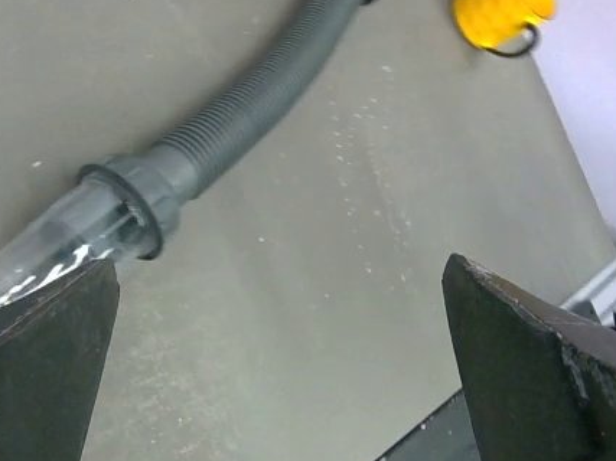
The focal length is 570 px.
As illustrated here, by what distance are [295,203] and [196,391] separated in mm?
168

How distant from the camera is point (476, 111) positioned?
2.195ft

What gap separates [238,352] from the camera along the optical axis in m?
0.400

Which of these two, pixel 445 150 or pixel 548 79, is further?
pixel 548 79

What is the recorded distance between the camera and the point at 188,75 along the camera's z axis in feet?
1.401

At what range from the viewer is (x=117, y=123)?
38.1 cm

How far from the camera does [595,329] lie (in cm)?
10.1

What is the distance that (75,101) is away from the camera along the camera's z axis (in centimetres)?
36.5

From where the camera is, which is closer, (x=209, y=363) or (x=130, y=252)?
(x=130, y=252)

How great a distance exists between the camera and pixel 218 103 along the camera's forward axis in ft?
1.287

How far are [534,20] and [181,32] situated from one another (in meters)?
0.425

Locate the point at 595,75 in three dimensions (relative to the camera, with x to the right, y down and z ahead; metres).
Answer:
(0.395, -0.214, 0.784)

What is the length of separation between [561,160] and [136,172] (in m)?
0.635

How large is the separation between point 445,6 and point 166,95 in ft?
1.396

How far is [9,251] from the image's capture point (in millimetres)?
294

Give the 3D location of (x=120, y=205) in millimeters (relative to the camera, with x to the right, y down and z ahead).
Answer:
(-106, -14, 312)

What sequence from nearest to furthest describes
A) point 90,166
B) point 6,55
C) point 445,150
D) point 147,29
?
point 90,166 < point 6,55 < point 147,29 < point 445,150

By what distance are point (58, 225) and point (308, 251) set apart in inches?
8.37

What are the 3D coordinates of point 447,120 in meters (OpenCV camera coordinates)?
(0.155, -0.123, 0.628)

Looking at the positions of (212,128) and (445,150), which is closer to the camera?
(212,128)

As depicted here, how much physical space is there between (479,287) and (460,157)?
0.525m

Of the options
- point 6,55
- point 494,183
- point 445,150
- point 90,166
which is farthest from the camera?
point 494,183

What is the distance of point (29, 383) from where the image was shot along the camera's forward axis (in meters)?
0.099
